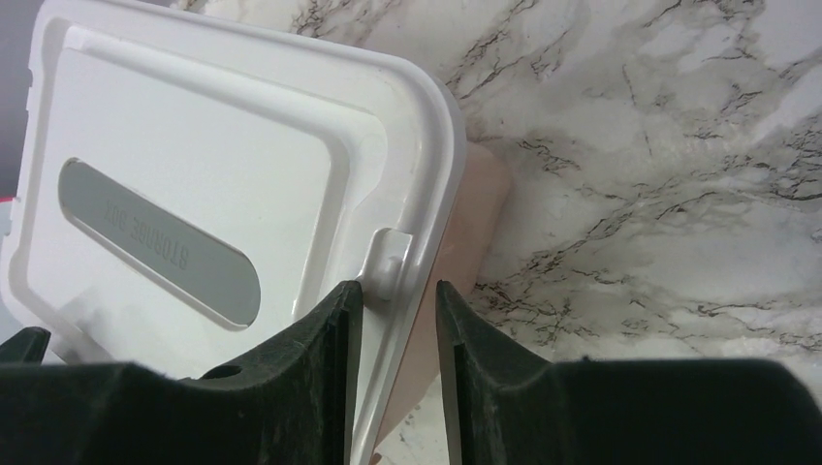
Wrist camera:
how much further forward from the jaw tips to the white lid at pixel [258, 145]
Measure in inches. ~2.1 inches
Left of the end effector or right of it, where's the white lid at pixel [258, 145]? Left
